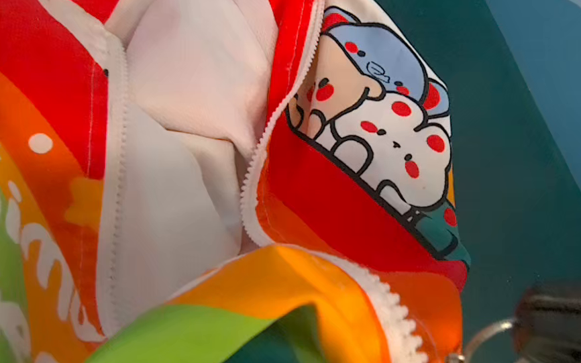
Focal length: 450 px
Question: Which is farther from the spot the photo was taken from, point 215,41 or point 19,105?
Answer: point 215,41

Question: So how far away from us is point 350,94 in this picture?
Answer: 10.3 inches

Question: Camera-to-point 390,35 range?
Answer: 11.3 inches

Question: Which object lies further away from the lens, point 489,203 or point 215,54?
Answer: point 489,203

